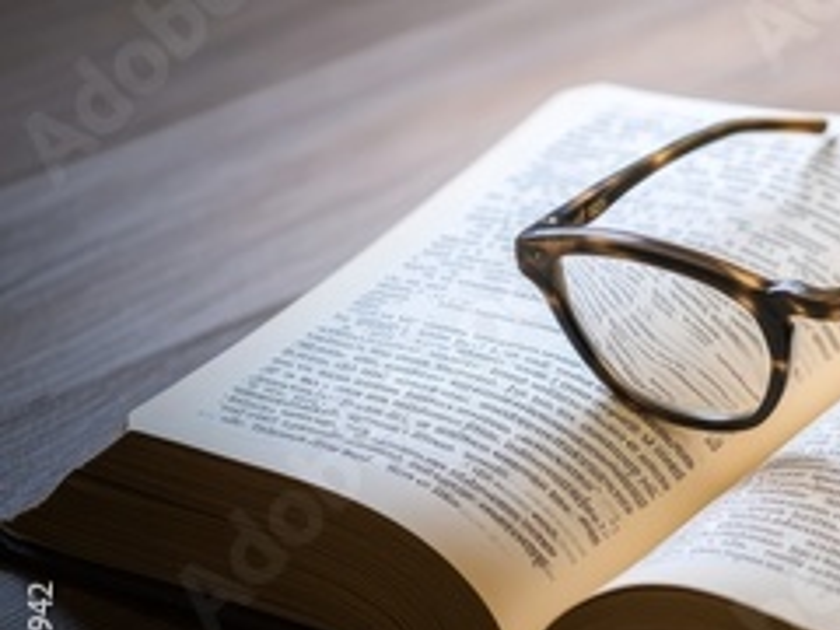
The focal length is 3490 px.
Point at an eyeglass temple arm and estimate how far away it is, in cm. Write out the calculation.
Pixel: (663, 159)
Edge pixels: (537, 225), (817, 117)
Span in the image = √((817 - 537)² + (225 - 117)²) = 300 px
Real span ≈ 6.7 cm
Depth = focal length · real span / span in the image = 3490 · 6.7 / 300 = 77.9 cm
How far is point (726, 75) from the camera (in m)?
0.933
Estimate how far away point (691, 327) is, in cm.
76.5
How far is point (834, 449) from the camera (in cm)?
72.0
